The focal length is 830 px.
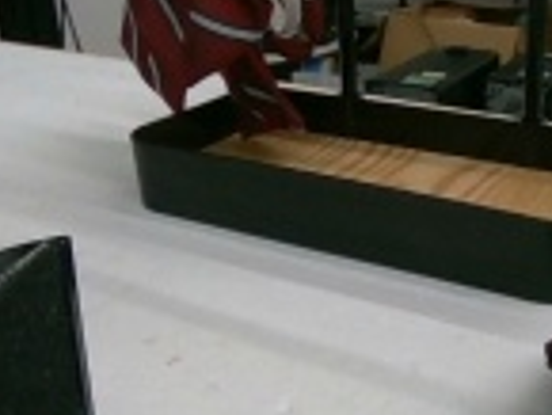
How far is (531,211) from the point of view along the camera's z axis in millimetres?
312

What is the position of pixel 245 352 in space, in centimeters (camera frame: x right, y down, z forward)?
(-0.8, 4.3, 24.8)

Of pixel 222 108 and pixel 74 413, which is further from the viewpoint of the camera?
pixel 222 108

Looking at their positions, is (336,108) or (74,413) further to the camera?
(336,108)

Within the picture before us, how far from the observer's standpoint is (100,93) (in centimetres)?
53.9

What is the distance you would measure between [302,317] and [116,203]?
0.13m

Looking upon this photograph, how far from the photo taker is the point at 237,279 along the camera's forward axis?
29.1 centimetres

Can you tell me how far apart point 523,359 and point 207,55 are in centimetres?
18.0

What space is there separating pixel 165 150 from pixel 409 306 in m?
0.12

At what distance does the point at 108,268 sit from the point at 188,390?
0.09 meters

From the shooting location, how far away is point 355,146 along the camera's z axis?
0.39m

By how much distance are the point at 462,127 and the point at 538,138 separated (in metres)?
0.04

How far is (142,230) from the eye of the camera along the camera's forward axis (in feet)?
1.10

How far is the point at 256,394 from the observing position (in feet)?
0.75

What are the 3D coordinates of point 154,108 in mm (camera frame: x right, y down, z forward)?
(-69, -57, 498)

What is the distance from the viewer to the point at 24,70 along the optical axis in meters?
0.61

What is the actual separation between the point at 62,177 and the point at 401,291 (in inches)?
7.50

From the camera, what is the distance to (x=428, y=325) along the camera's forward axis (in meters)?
0.25

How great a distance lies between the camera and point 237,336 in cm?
25.6

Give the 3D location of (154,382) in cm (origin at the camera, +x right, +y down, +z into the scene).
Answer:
(-3.4, 5.0, 23.7)
